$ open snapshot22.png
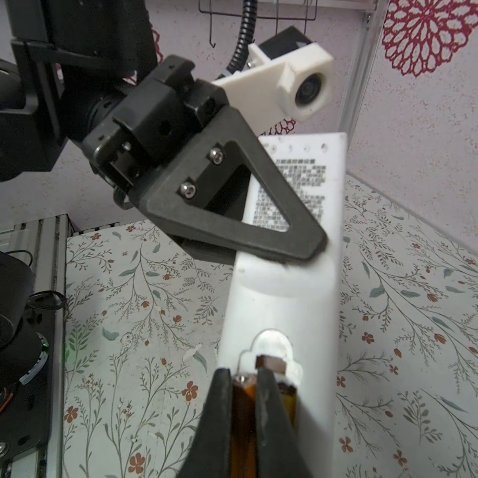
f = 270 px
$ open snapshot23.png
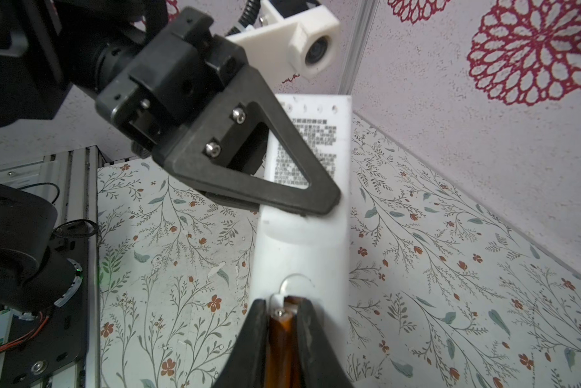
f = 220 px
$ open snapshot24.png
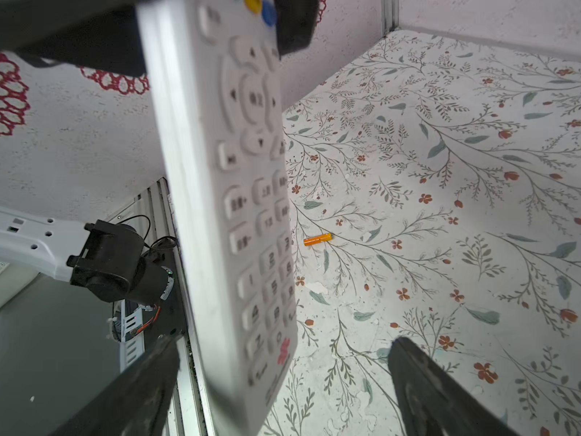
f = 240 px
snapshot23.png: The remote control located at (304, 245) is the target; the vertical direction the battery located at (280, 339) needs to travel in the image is up.
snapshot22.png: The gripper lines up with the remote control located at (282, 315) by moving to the right.
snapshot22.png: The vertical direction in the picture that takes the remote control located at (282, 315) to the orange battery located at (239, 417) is down.
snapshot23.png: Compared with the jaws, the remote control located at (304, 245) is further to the right in the image.
